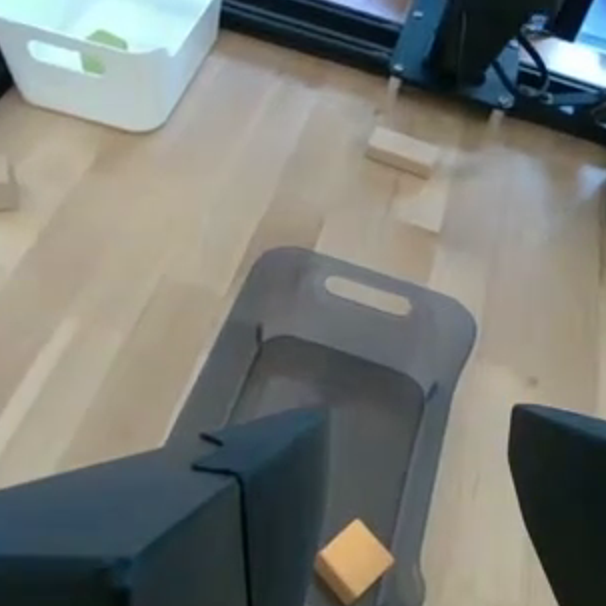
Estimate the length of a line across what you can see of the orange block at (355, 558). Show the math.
Actual span ≈ 4.1 cm
Edges: (324, 588), (379, 538)
Span in pixels = √((379 - 324)² + (588 - 538)²) = 74 px
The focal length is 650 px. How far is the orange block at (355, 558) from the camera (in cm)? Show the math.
Distance from the camera = focal length × actual span / span in pixels = 650 × 4.1 / 74 = 36.0 cm
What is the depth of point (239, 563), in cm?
6.1
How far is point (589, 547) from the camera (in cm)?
8.1
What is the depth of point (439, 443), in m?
0.409
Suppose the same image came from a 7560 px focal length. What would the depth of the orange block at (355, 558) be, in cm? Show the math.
Distance from the camera = focal length × actual span / span in pixels = 7560 × 4.1 / 74 = 418.9 cm
